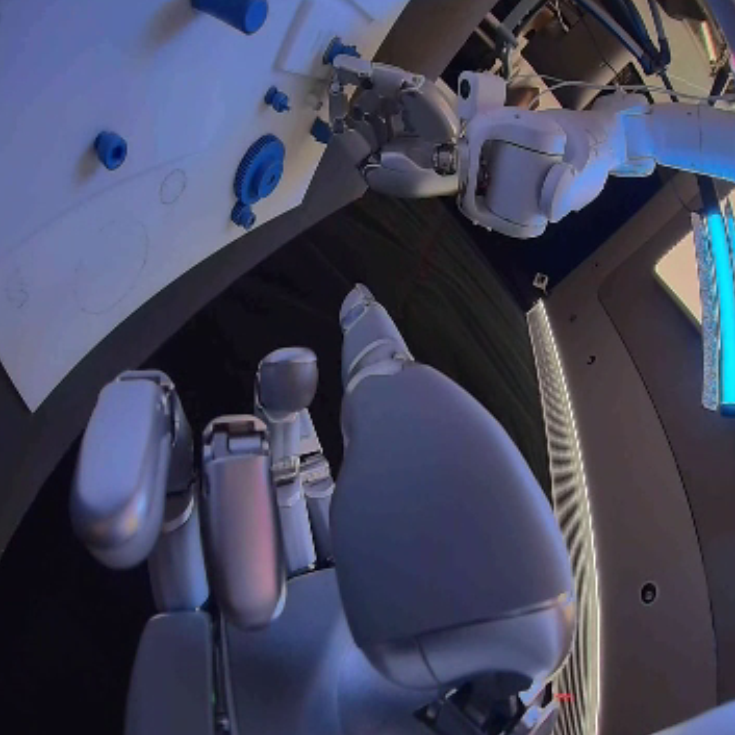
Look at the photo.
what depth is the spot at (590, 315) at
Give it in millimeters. roughly 1961 millimeters
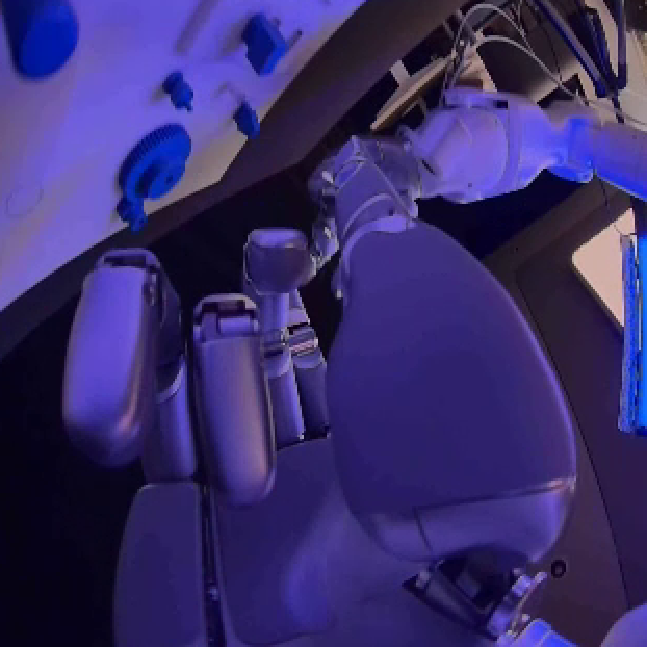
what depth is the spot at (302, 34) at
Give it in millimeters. roughly 175 millimeters
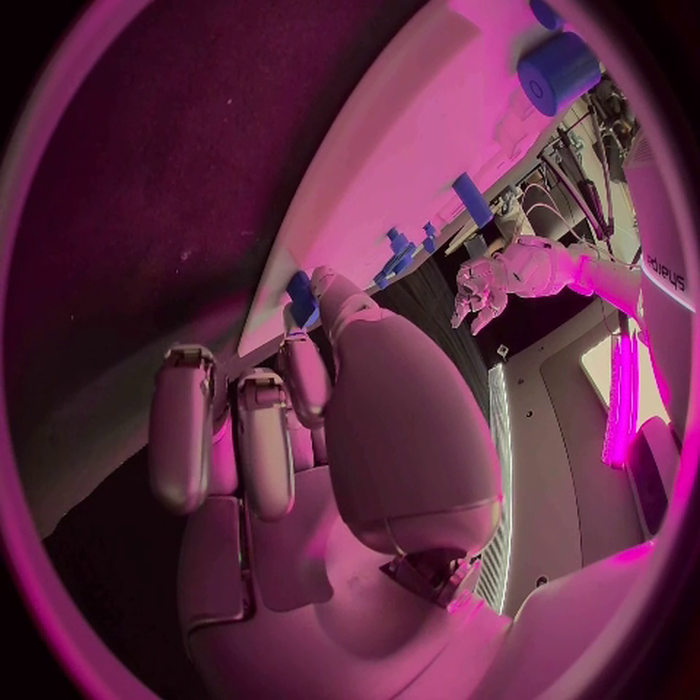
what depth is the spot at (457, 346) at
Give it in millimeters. roughly 1911 millimeters
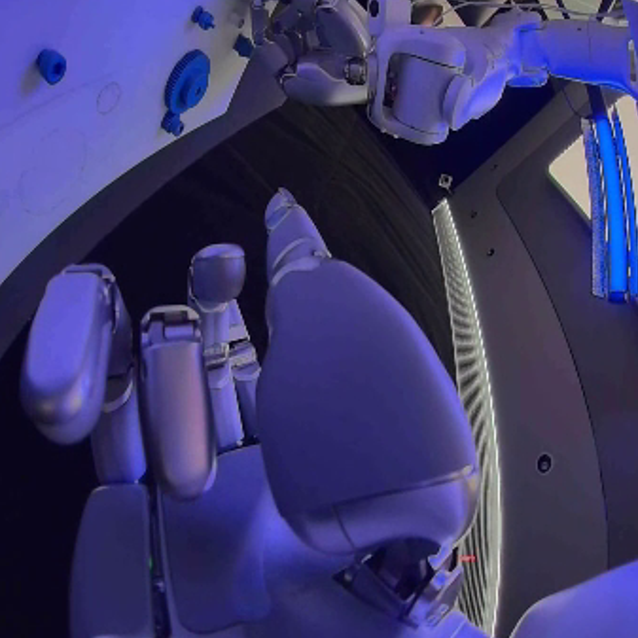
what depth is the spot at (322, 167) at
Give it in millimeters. roughly 1441 millimeters
